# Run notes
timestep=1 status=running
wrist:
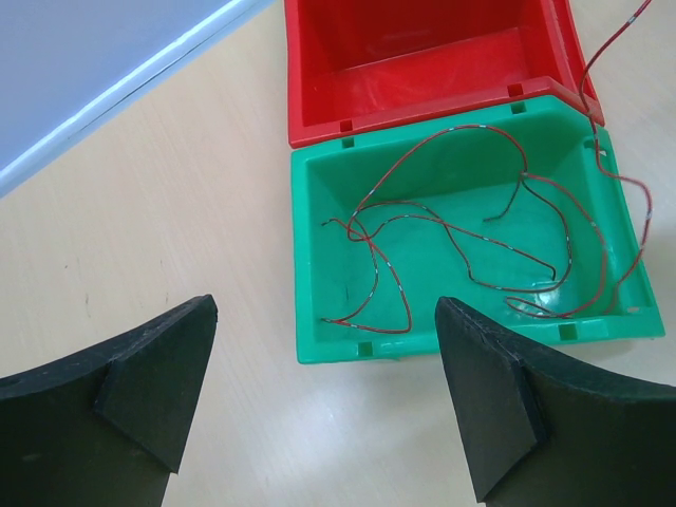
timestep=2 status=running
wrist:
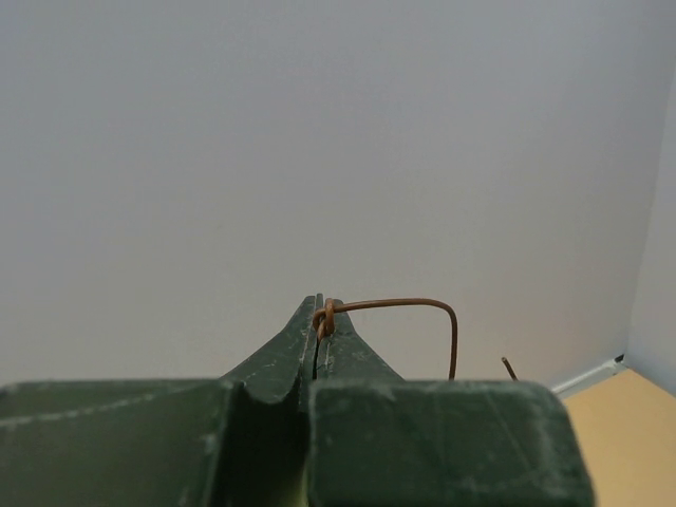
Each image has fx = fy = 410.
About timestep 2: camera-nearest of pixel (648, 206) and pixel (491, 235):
pixel (491, 235)
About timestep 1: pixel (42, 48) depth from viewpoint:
13.7 inches
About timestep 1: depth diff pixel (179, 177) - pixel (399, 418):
3.7 inches
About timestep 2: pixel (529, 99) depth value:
20.8 inches
